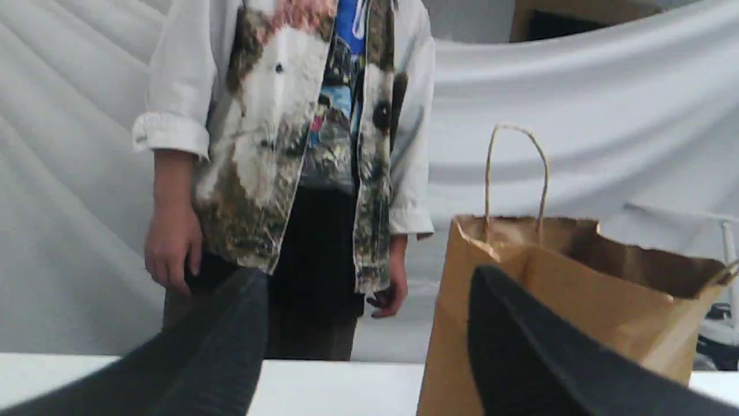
**Is the point at (442, 67) in front of the bag at pixel (607, 300), as seen from the camera? Yes or no?**
no

**So how far away from us is the point at (339, 156) in this picture?**
852 mm

**Give me the range from the camera to the point at (362, 332).**
1226 mm

**How far away from the viewer does the point at (134, 264) sit?**
1074 mm

